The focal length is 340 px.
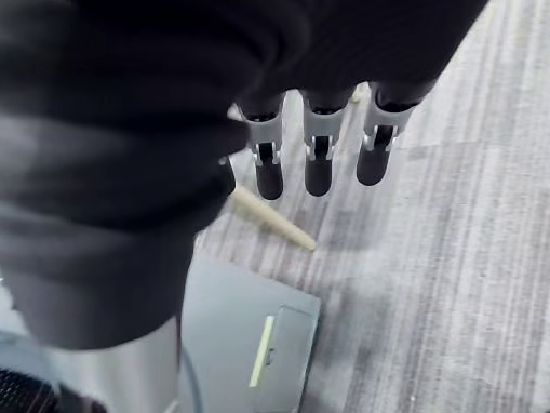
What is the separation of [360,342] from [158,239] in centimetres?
53.5

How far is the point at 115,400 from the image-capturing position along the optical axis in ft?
0.212

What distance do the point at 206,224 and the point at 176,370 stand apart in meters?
0.036

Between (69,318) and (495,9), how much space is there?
0.842 meters

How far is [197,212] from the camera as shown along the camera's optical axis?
2.48 inches

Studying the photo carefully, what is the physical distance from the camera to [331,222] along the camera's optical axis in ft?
2.193

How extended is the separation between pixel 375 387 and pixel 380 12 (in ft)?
1.738

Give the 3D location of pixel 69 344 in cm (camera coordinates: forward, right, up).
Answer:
(5.9, -3.8, -2.5)

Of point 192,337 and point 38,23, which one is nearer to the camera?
point 38,23

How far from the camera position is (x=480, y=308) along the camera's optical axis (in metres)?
0.470

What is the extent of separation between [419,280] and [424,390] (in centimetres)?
15.7

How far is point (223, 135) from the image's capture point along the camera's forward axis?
2.43 inches

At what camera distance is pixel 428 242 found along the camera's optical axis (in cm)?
54.6

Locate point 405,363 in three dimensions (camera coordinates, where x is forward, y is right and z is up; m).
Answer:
(0.481, 0.189, -0.228)

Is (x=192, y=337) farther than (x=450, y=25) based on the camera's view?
Yes

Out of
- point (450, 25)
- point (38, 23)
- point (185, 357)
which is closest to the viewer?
point (38, 23)

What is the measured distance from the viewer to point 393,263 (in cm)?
55.9

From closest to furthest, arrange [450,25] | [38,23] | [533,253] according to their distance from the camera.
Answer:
[38,23], [450,25], [533,253]

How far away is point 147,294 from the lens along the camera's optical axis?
6.1cm

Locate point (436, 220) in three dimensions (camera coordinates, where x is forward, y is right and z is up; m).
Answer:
(0.556, 0.256, -0.023)

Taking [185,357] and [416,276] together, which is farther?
[416,276]

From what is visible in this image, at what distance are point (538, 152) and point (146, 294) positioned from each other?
2.026 feet

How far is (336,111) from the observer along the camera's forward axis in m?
0.144
